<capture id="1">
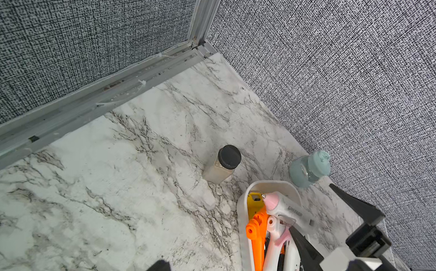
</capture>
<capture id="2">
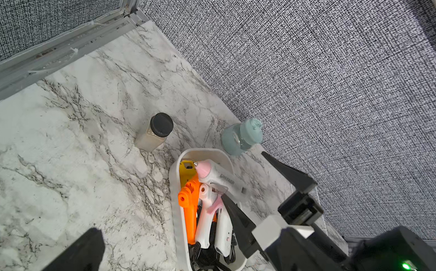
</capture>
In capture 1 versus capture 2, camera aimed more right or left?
Left
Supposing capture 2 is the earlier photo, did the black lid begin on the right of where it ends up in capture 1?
No
